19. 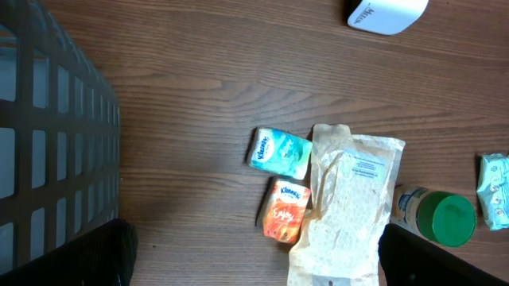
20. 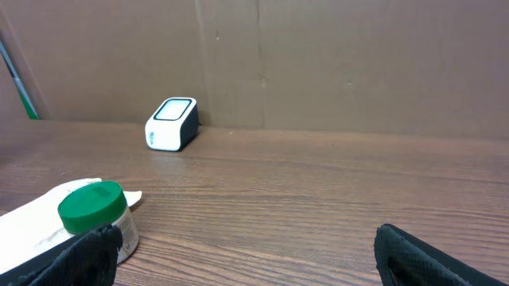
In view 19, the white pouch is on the right.
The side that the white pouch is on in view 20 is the left.
